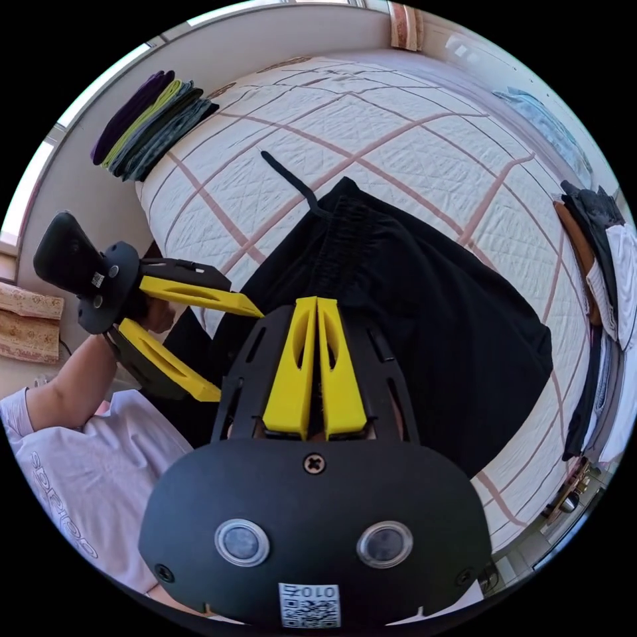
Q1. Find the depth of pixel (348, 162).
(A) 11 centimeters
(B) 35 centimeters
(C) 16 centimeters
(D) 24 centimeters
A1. (D)

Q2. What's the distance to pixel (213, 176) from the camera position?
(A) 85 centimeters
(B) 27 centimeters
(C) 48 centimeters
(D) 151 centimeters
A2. (B)

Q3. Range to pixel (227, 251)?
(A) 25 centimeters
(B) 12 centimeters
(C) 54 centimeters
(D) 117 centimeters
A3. (A)

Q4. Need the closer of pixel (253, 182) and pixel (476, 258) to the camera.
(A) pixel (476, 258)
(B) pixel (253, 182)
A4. (A)

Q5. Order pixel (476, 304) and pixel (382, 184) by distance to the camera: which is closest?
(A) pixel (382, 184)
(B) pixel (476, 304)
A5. (B)

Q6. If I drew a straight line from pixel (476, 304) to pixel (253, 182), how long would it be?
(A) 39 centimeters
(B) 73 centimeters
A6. (A)

